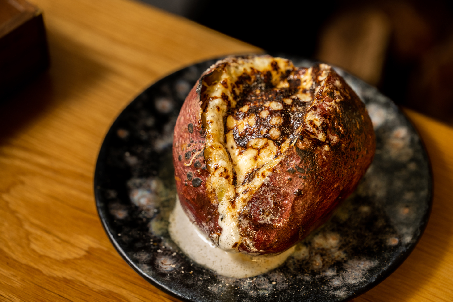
how far away is the white foamy sauce near column 216, row 254 from the camera in this shot
Answer: 12.3 inches
how far away is the baked sweet potato near column 268, row 151 from the camera in this shot
Answer: 11.6 inches
how far away is point column 366, row 203 from the camera in this shot
Answer: 13.3 inches
how far away is point column 284, row 73 from the camera in this shot
Answer: 12.8 inches
how far away is point column 369, row 201 from the camera in this shot
Answer: 13.4 inches
how far away is point column 164, row 231 from the camera in this shot
Answer: 12.7 inches
Estimate the real-world distance between the baked sweet potato near column 268, row 151 and the white foamy sauce near column 216, row 254.
Answer: 2.4 inches
Please give distance of point column 366, row 203 from point column 284, row 73.
Answer: 3.3 inches
